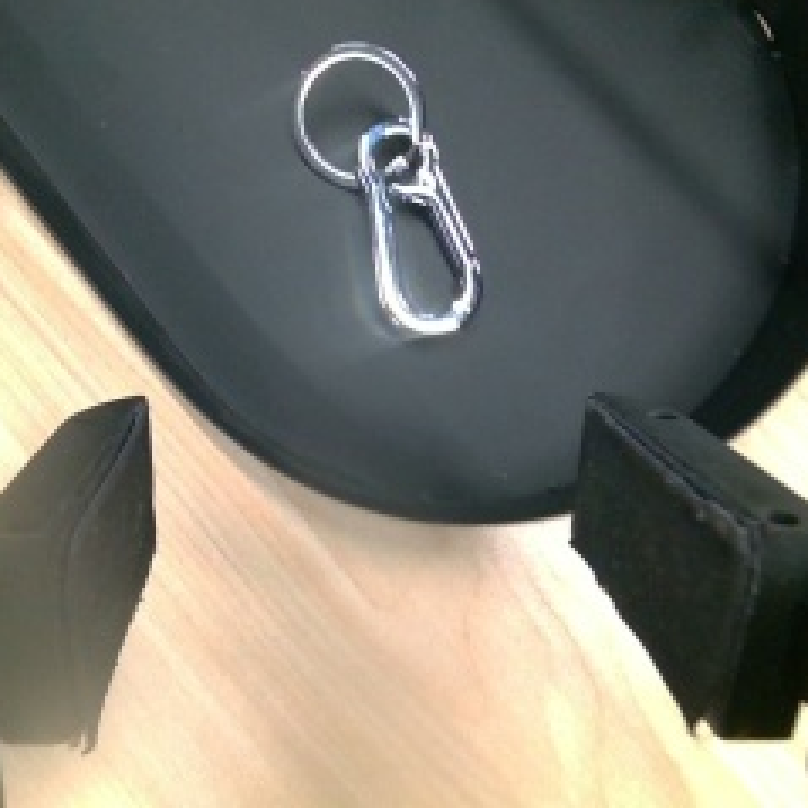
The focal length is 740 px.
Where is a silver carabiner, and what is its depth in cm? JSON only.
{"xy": [407, 180], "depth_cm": 16.8}
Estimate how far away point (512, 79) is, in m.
0.17
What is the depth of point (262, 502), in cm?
17.0
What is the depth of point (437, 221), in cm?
16.7
